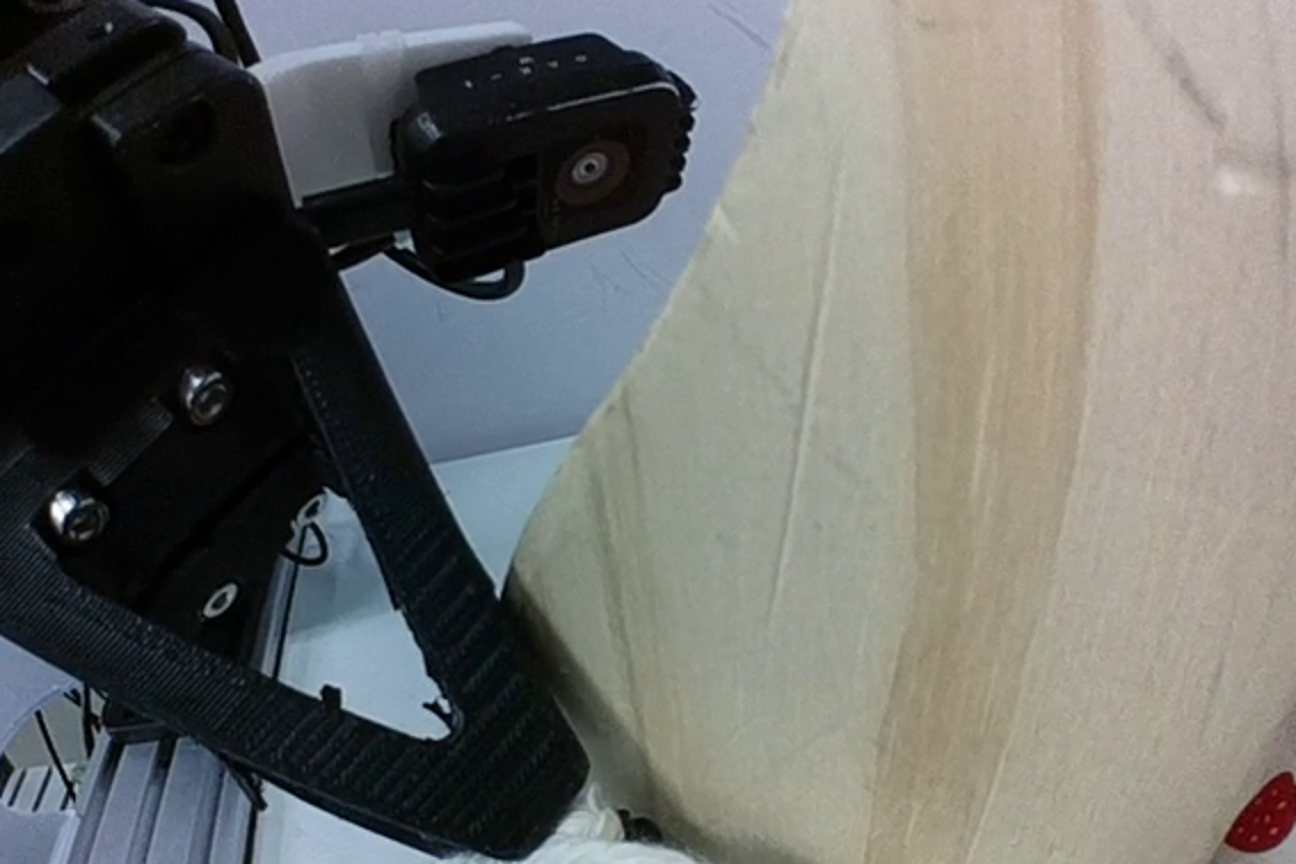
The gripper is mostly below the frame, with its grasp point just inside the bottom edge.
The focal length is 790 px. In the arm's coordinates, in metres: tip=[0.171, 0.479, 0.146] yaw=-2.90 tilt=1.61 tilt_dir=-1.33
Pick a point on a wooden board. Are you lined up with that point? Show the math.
Wooden board: pixel (981, 460)
Going straight down, the gripper lands at: (604, 852)
Gap right in the image ≈ 0.030 m
Gap up in the image ≈ -0.025 m (measured parallel to the ground, though from here the point appears above the landing spot)
Image right, in the arm's axes = (cos(yaw), sin(yaw)) = (cos(-2.90), sin(-2.90)) = (-0.971, -0.239)
Image up, in the arm's axes = (-sin(yaw), cos(yaw)) = (0.239, -0.971)
Move = gap right × image right + gap up × image up = 0.030 × (-0.971, -0.239) + (-0.025) × (0.239, -0.971) = (-0.035, 0.017) m
Target = tip + move = (0.171, 0.479) + (-0.035, 0.017) = (0.136, 0.496) m
Distance to move = √((-0.035)² + 0.017²) = 0.039 m
Lined up (within 0.02 m)? 0.039 ≥ 0.02, so no
